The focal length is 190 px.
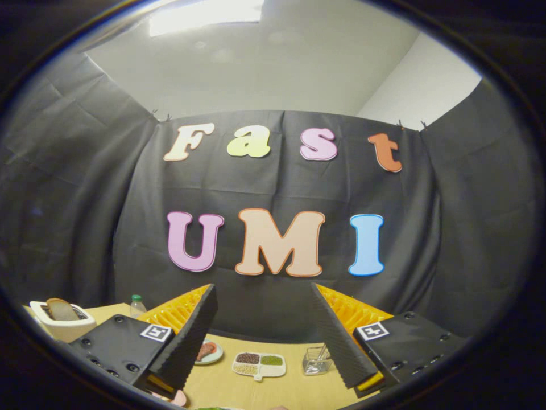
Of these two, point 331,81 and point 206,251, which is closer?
point 206,251

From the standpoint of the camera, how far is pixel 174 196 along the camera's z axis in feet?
2.68

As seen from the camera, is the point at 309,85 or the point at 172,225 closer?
the point at 172,225

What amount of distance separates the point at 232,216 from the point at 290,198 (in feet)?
0.79

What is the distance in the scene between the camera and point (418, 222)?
60.1cm

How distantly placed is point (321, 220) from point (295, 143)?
1.360ft

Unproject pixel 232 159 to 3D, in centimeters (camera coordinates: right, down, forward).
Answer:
(-18.4, -23.9, 81.7)

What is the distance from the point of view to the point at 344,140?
788 mm

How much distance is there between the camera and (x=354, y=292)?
579 mm

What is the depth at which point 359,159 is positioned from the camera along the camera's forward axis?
73.4cm

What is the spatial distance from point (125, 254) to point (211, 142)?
837 millimetres

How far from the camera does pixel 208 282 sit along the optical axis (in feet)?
2.21

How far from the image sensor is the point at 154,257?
28.73 inches

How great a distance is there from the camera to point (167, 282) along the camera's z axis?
689mm

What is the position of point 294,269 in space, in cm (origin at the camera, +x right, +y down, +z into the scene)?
(8.0, 26.6, 63.2)

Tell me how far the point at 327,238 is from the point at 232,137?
0.71 m

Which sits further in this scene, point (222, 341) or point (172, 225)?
point (172, 225)
